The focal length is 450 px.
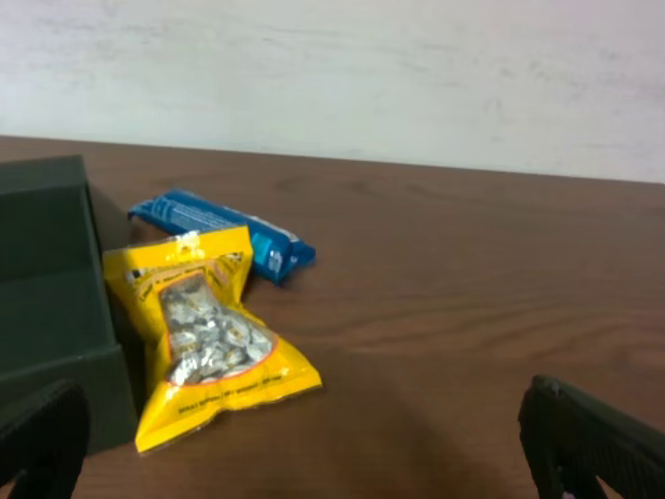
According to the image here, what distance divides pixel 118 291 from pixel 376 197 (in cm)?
32.0

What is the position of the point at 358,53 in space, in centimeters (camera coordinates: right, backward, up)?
(3.0, -54.5, 23.7)

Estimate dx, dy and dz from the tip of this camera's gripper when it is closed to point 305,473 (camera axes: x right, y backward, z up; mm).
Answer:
(-8, -156, -91)

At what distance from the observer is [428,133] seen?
607 mm

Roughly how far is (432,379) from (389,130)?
0.38 metres

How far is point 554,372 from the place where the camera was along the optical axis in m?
0.34

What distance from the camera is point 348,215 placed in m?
0.49

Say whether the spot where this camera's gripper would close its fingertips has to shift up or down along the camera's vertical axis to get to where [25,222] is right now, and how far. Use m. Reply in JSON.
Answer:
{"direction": "up", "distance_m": 0.055}

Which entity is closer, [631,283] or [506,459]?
[506,459]

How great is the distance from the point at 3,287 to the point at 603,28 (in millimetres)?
678

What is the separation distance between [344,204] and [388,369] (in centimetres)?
23.6

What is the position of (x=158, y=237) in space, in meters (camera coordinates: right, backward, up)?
(-0.166, -0.419, 0.011)

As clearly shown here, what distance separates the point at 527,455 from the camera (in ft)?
0.31

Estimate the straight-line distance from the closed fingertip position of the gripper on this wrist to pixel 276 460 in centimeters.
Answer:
18.2

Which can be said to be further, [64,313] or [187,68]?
[187,68]

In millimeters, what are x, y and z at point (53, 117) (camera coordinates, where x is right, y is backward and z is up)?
(-369, -565, 175)

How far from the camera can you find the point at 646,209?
1.942 ft

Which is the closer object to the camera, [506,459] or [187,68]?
[506,459]

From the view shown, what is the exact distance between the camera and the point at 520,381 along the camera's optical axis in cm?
32.8

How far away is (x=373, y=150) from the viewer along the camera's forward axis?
0.61 m

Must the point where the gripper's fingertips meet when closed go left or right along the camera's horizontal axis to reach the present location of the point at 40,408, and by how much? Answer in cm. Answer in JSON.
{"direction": "left", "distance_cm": 4.5}

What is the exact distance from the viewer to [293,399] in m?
0.29

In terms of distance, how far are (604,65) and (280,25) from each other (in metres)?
0.40

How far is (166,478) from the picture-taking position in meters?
0.24

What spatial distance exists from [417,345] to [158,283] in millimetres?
194

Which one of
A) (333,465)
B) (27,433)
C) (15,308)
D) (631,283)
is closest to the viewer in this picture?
(27,433)

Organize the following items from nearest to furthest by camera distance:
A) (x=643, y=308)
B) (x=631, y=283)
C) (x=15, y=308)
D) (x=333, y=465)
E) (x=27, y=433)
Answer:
1. (x=27, y=433)
2. (x=333, y=465)
3. (x=15, y=308)
4. (x=643, y=308)
5. (x=631, y=283)
